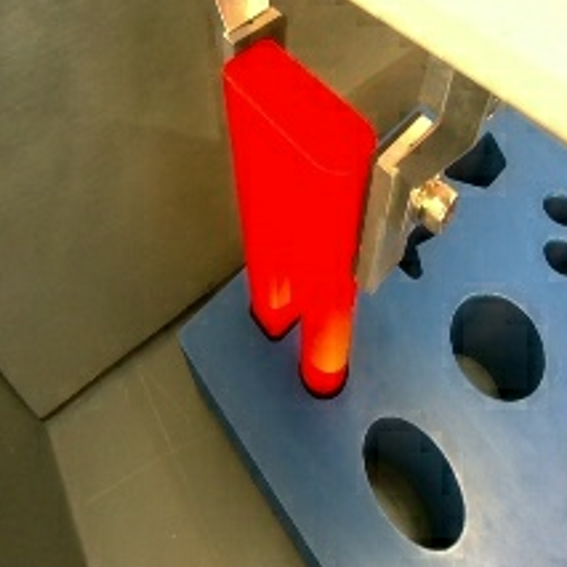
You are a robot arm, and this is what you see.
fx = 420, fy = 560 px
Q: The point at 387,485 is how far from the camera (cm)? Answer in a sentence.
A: The camera is 21.5 centimetres from the point at 387,485.
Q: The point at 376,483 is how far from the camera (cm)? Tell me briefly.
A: Approximately 21.6 centimetres.
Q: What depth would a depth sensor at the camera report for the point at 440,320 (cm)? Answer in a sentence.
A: It's roughly 20.0 centimetres from the lens.
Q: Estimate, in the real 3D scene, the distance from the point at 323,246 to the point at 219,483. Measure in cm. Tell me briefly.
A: 13.7 centimetres
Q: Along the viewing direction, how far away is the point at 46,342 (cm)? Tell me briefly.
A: Depth: 22.9 centimetres.
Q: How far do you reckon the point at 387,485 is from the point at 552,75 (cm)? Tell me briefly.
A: Straight line: 18.4 centimetres.
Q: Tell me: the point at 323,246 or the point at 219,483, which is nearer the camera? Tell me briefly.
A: Should be the point at 323,246.
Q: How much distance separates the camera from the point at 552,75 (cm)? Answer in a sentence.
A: Its depth is about 6.3 centimetres.
